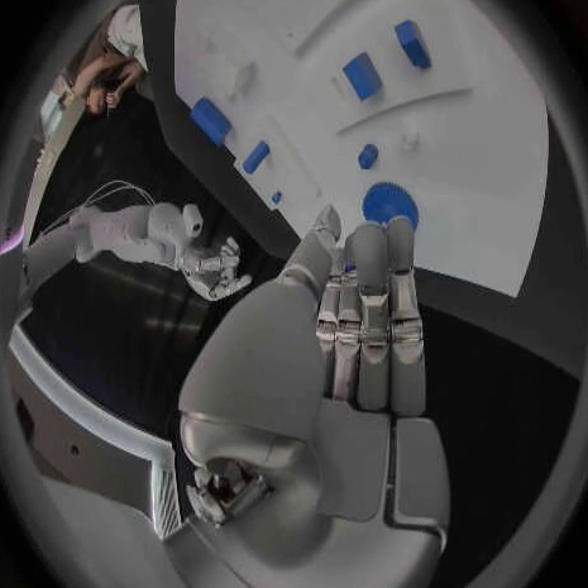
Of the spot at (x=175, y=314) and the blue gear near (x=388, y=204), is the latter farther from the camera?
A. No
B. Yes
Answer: A
